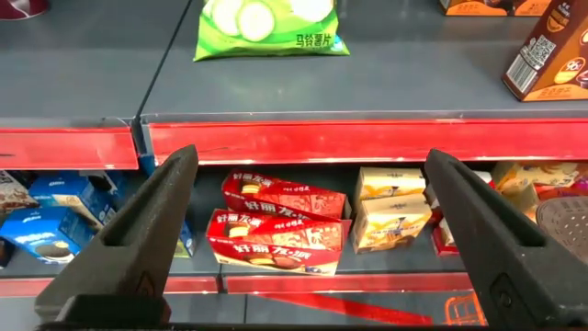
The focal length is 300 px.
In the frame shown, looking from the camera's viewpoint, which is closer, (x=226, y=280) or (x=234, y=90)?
(x=234, y=90)

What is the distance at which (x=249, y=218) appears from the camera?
0.53 metres

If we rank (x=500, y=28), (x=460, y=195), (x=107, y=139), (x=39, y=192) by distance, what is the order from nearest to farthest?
(x=460, y=195) < (x=107, y=139) < (x=500, y=28) < (x=39, y=192)

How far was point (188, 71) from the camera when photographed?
326 mm

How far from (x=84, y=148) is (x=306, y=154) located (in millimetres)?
204

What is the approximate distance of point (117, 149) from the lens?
0.27 meters

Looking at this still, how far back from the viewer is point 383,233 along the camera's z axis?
56.8 centimetres

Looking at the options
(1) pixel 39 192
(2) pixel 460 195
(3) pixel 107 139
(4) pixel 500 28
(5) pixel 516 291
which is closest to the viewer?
(5) pixel 516 291

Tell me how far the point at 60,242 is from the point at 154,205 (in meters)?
0.61

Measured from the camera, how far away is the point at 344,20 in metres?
0.42

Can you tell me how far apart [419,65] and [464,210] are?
0.984 ft

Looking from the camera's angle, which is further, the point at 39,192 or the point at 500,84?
the point at 39,192

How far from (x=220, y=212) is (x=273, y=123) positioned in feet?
1.00

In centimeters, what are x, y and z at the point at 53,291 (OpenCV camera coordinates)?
(-5.2, 2.7, 6.5)

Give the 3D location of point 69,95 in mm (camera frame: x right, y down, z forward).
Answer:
(-220, -70, 294)

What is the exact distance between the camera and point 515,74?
290mm

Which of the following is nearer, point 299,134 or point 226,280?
point 299,134

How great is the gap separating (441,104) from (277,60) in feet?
0.60

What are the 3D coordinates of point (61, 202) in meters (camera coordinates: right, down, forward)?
(-0.433, 0.070, 0.558)

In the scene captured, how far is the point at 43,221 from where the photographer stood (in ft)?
1.74

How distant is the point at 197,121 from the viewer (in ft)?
0.92

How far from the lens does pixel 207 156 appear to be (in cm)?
28.2

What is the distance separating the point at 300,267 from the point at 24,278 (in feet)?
1.72
